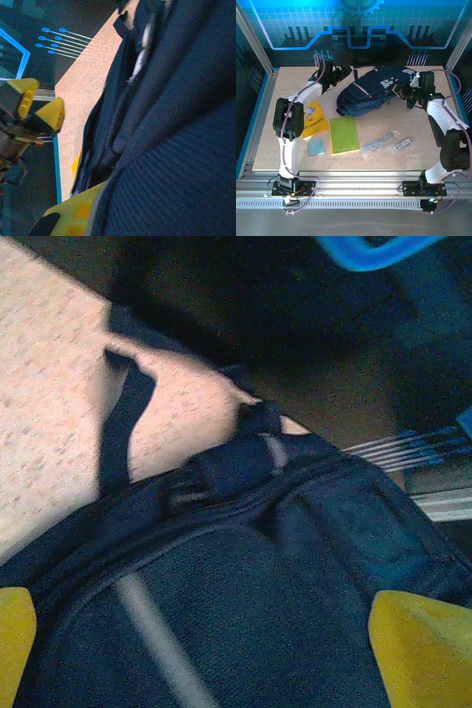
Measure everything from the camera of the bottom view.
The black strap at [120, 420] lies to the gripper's left.
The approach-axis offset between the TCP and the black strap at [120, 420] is 192 mm.
